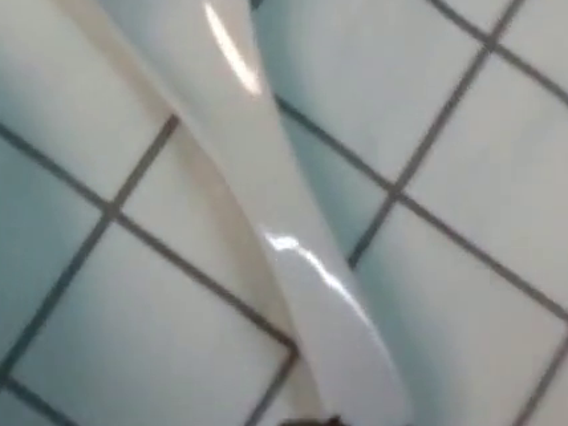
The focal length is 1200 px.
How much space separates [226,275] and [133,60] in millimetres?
48

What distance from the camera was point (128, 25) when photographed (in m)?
0.246

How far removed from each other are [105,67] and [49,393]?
0.067 m

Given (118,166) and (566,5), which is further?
(566,5)

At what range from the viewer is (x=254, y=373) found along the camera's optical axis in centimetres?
24.9

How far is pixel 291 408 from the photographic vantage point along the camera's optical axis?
25.0 cm

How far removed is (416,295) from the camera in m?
0.262

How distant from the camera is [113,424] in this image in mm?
238

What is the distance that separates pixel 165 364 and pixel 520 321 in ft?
0.259

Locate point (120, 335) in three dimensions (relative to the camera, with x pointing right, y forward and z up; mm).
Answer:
(-33, 240, -25)

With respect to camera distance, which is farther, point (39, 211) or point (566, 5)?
point (566, 5)

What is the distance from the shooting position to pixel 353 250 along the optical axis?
259 millimetres

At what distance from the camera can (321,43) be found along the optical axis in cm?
26.0

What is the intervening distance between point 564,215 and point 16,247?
12.0cm

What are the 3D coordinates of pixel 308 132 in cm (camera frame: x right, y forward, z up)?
(0.5, 25.8, 1.7)

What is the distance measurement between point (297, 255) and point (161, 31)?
2.15 inches

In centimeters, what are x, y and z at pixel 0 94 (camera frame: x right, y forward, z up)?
(-5.7, 23.7, 2.4)

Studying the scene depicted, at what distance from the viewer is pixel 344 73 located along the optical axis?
0.858 feet

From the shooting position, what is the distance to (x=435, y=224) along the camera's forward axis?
0.265 m
